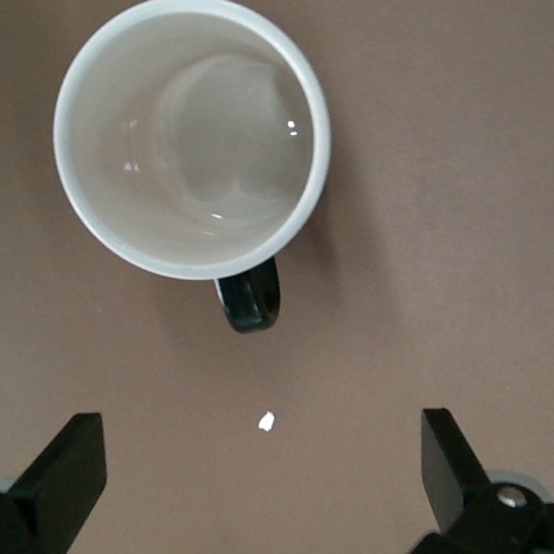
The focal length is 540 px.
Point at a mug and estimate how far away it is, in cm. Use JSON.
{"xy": [192, 128], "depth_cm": 26.9}
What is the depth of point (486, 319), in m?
0.273
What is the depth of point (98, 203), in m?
0.203
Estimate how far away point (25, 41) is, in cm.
26.6
